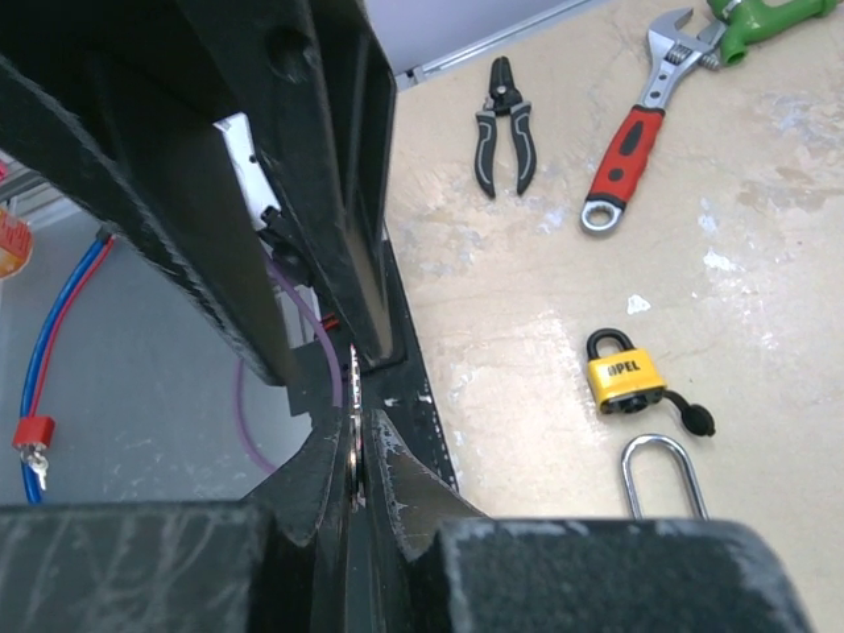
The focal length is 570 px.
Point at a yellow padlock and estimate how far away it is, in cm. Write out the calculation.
Pixel: (625, 381)
Edge pixels: (588, 380), (650, 359)
Span in pixels = sqrt((650 - 588)**2 + (380 - 359)**2) = 65 px
Real span ~ 4.7 cm
Depth = focal length * real span / span in pixels = 570 * 4.7 / 65 = 41.2 cm
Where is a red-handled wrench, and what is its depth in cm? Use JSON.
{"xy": [679, 52], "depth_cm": 52.5}
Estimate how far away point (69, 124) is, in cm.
10.7
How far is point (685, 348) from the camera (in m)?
0.433
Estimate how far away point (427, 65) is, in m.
0.670
